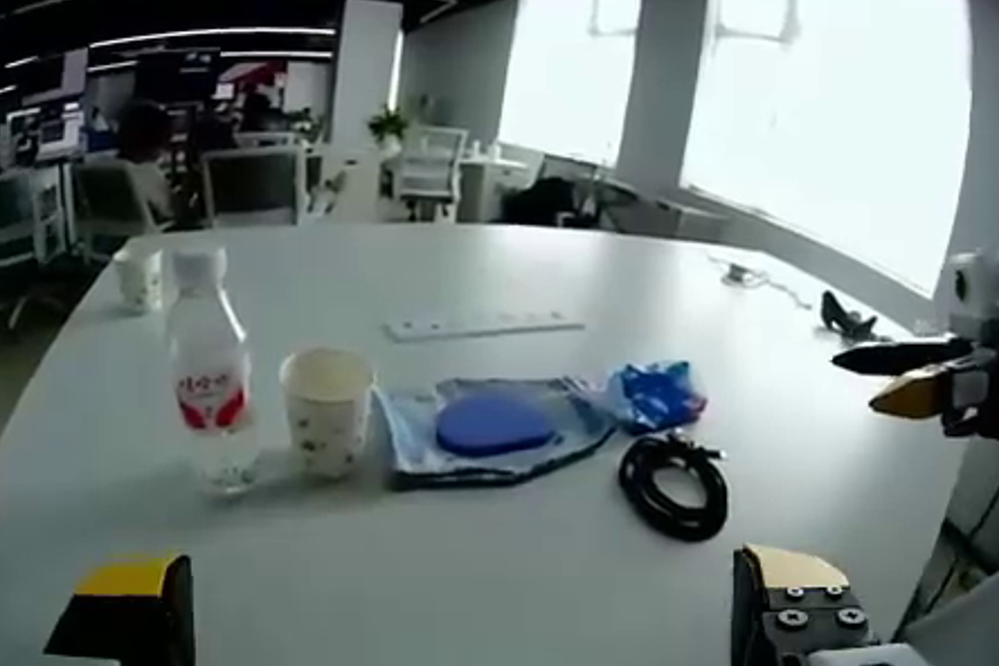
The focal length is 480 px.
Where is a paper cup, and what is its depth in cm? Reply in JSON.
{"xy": [322, 381], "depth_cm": 35.4}
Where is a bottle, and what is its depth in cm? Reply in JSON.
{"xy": [208, 352], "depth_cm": 25.9}
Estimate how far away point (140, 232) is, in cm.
166.8
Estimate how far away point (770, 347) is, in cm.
71.7
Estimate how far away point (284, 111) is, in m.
5.34
